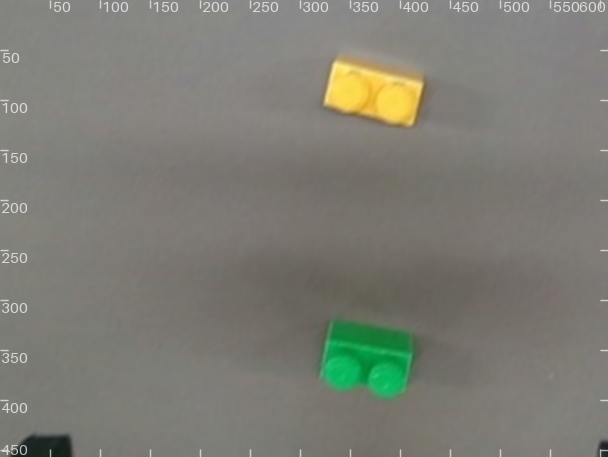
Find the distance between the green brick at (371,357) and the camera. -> Around 64.6 centimeters.
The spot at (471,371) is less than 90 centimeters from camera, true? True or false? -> true
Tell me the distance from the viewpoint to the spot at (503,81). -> Approximately 61.3 centimeters.
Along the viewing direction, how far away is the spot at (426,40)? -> Approximately 61.0 centimeters.
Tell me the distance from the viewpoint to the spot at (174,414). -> It's roughly 72.7 centimeters from the lens.
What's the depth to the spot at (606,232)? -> Around 64.0 centimeters.
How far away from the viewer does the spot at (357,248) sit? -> Close to 66.6 centimeters.
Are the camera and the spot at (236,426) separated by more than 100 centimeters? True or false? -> false
